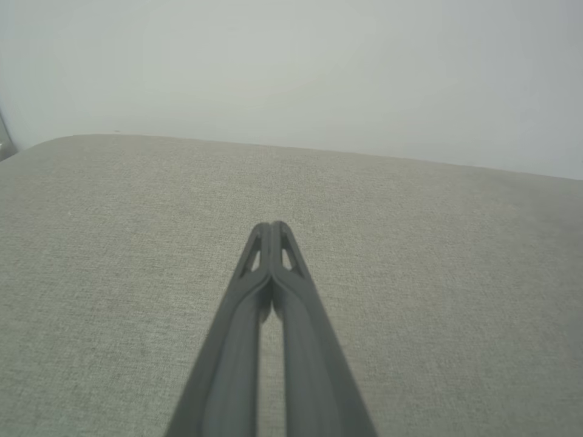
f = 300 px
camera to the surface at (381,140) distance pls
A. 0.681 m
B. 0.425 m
A. 0.681 m
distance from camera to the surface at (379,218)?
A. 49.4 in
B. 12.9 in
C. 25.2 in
B. 12.9 in
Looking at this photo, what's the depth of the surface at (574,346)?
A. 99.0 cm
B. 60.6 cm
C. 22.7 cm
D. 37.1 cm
C. 22.7 cm
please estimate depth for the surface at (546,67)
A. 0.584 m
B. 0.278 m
A. 0.584 m
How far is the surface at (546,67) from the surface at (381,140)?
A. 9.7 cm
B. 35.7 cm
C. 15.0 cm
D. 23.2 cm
B. 35.7 cm
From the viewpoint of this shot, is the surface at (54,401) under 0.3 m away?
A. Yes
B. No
A. Yes
